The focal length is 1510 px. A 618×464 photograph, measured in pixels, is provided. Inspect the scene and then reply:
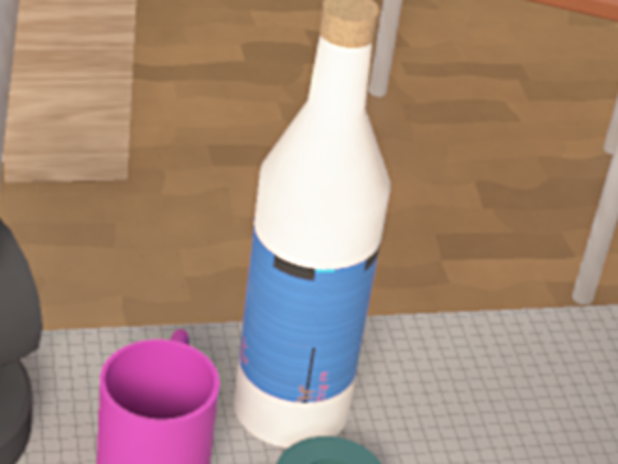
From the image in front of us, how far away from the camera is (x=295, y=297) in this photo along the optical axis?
88.7cm

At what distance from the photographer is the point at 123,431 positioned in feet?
2.852

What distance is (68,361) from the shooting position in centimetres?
100.2

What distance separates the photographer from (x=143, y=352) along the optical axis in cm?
91.2

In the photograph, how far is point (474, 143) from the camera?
232.7cm

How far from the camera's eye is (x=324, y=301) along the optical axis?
88.8 centimetres

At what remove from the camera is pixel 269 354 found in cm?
92.2

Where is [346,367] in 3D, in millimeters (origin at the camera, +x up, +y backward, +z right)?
(-84, -937, 23)

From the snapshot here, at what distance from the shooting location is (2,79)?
73.3 centimetres

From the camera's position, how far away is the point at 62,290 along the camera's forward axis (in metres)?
1.957
